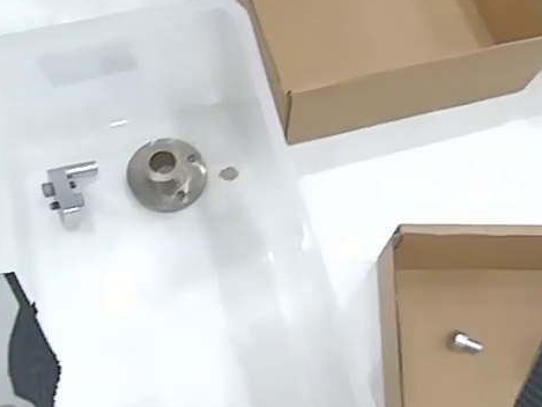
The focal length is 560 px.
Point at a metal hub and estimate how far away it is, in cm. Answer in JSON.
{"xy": [168, 172], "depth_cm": 38.6}
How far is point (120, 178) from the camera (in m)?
0.397
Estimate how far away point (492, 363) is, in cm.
37.9
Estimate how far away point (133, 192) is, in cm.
39.0
